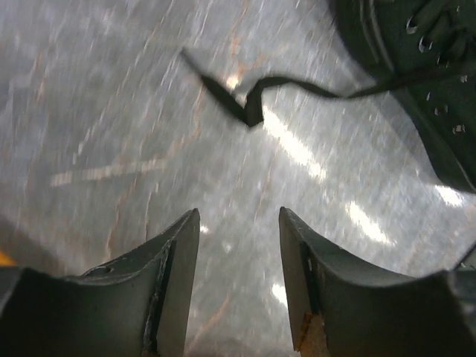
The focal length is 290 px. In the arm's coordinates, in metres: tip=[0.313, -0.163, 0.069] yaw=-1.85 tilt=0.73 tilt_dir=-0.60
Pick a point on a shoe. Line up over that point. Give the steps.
Shoe: at (415, 44)
Going straight down, the gripper lands at: (216, 190)
Error right in the image ≈ 0.121 m
Error up in the image ≈ 0.095 m
Image right, in the arm's axes = (cos(yaw), sin(yaw)) = (cos(-1.85), sin(-1.85)) = (-0.276, -0.961)
Image up, in the arm's axes = (-sin(yaw), cos(yaw)) = (0.961, -0.276)
Move = error right × image right + error up × image up = 0.121 × (-0.276, -0.961) + 0.095 × (0.961, -0.276) = (0.058, -0.143) m
Target = tip + move = (0.313, -0.163) + (0.058, -0.143) = (0.371, -0.306) m
Length of the move = √(0.058² + (-0.143)²) = 0.154 m
Lined up before the move (within 0.02 m)? 0.154 ≥ 0.02, so no
